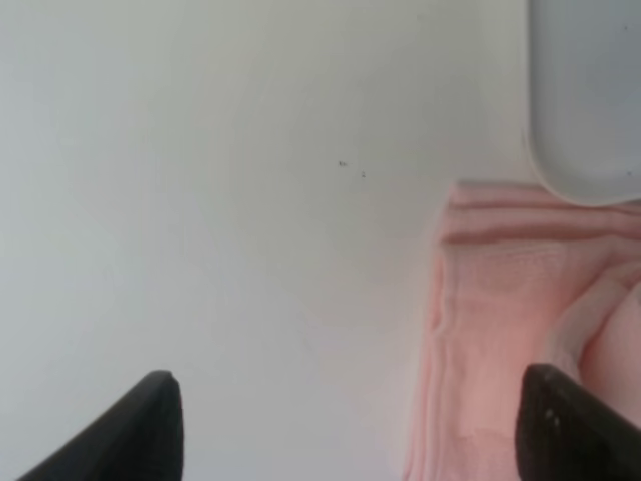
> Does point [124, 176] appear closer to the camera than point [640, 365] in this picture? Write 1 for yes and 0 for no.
1
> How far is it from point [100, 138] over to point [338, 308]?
102 mm
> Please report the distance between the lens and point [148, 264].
209 mm
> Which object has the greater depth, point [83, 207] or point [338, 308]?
point [338, 308]
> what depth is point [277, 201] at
215 mm
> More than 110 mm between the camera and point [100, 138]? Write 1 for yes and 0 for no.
1
